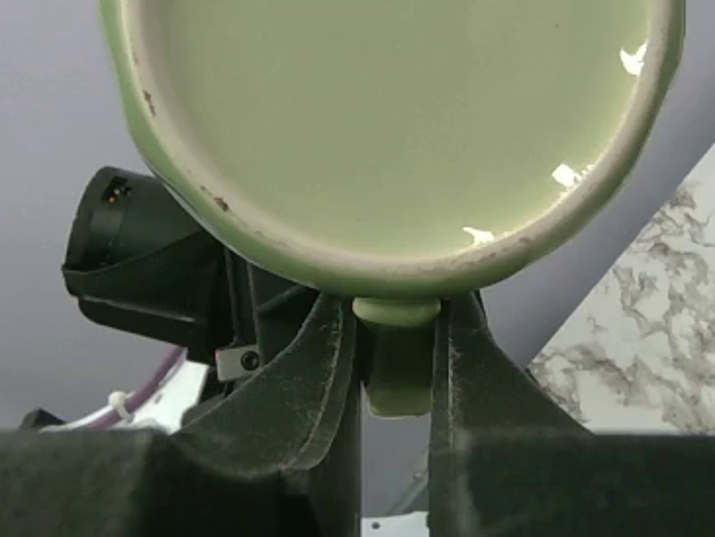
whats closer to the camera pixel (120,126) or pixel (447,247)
pixel (447,247)
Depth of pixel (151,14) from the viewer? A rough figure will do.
91 millimetres
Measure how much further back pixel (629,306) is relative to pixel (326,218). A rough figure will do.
608 millimetres
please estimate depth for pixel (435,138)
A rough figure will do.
95 millimetres
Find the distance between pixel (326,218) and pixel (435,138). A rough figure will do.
17 millimetres
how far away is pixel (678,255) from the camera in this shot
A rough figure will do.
682 millimetres
